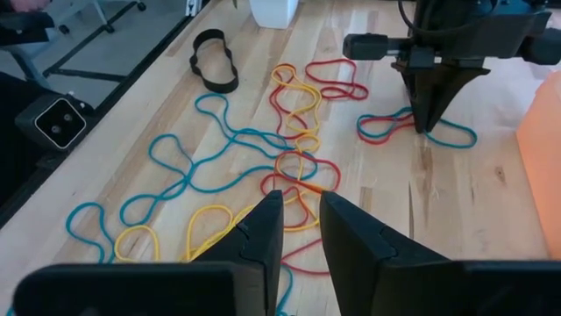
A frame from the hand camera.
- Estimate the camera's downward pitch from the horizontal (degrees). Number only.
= 51
